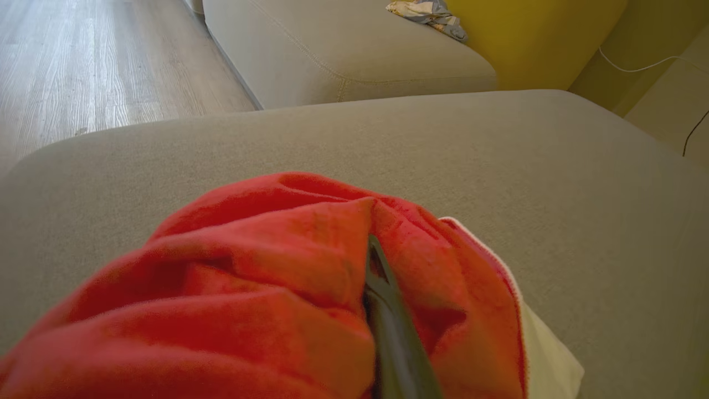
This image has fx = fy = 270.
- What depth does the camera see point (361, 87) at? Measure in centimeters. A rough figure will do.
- 52 cm
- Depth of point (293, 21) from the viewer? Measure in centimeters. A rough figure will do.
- 67 cm
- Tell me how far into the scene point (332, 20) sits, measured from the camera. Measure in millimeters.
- 707 mm
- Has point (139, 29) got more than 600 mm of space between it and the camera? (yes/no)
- yes
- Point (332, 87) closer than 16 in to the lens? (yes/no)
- no
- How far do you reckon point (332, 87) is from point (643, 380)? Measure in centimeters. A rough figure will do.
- 53 cm
